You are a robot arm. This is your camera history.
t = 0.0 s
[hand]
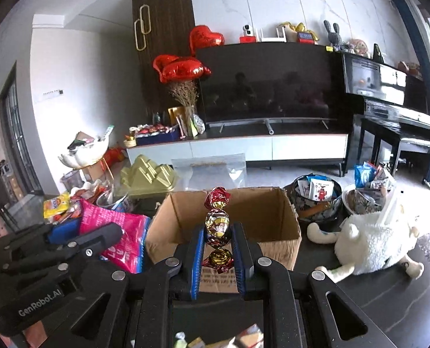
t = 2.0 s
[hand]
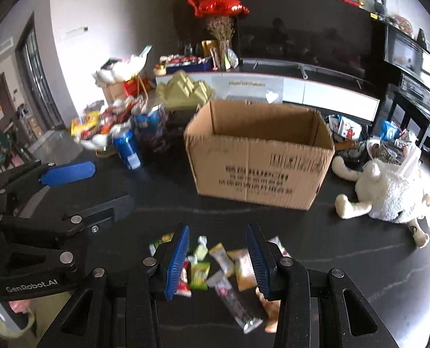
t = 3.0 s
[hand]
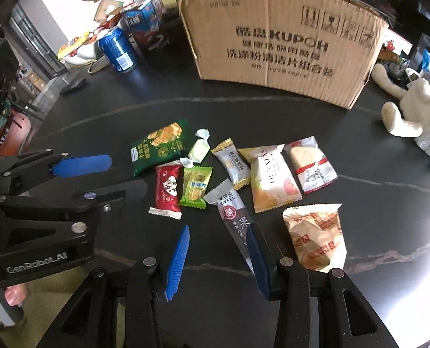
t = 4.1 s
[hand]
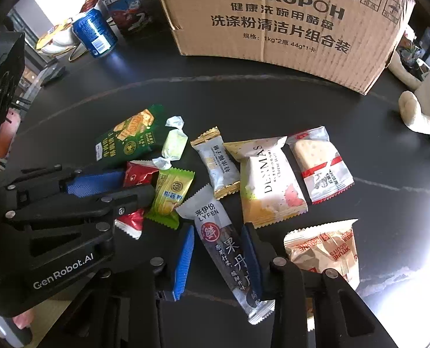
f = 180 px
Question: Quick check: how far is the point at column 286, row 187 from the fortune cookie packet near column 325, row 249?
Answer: 53 millimetres.

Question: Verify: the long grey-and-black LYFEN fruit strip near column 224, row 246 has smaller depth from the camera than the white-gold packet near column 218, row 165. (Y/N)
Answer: Y.

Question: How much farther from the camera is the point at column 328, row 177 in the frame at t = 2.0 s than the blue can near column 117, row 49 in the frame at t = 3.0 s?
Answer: 108 millimetres.

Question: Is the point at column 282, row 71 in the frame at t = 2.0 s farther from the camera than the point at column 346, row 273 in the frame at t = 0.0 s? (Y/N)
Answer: Y.

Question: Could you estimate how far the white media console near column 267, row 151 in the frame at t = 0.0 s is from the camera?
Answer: 1343 millimetres.

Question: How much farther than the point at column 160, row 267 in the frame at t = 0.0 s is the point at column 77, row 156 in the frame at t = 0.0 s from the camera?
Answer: 345 millimetres.

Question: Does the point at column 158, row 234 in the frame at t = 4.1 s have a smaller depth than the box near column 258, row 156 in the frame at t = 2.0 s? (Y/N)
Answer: Y.

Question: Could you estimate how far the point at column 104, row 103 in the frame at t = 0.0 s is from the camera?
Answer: 2322 millimetres.

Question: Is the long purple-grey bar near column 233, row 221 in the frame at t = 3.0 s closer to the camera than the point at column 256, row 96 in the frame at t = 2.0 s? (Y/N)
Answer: Y.

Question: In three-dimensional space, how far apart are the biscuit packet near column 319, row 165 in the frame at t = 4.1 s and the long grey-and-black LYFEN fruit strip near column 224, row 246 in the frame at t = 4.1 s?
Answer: 96 millimetres.

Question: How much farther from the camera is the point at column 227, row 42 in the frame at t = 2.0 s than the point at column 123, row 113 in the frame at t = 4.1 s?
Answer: 1054 millimetres.

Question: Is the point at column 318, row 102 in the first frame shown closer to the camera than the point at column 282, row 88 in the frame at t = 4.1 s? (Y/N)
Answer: N.

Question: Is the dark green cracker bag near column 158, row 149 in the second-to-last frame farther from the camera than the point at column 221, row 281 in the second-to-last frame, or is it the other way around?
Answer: The dark green cracker bag near column 158, row 149 in the second-to-last frame.

